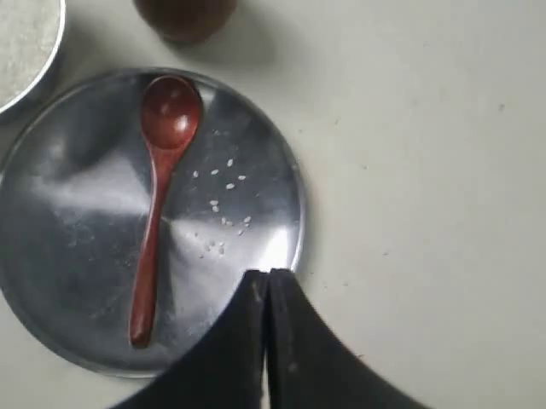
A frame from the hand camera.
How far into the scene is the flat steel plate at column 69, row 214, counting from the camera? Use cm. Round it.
27
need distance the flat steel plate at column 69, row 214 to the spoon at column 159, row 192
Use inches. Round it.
2
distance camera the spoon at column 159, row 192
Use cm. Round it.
28
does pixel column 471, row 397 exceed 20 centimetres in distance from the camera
yes
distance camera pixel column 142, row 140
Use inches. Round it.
11
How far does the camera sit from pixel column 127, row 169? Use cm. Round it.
29
